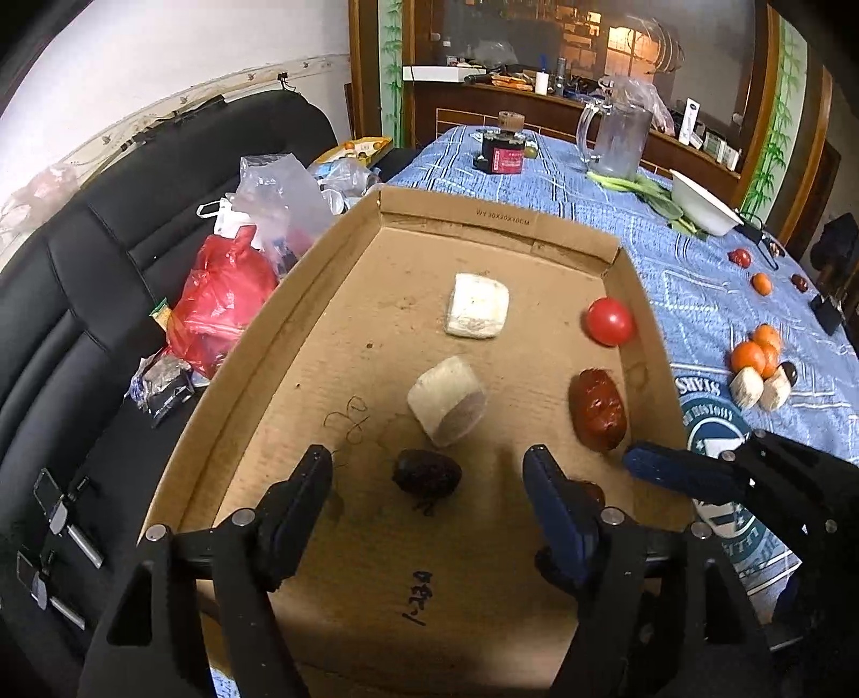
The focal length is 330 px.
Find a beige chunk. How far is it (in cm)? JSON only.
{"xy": [445, 401], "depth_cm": 12.7}
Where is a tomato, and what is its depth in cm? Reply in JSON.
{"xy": [609, 321], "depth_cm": 17.9}
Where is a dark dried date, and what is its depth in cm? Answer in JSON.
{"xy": [427, 472], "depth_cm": 11.9}
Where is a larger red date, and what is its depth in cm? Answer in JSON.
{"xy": [597, 408], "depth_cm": 13.9}
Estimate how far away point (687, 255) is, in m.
0.290
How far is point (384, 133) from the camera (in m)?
1.235
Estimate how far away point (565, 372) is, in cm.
17.7
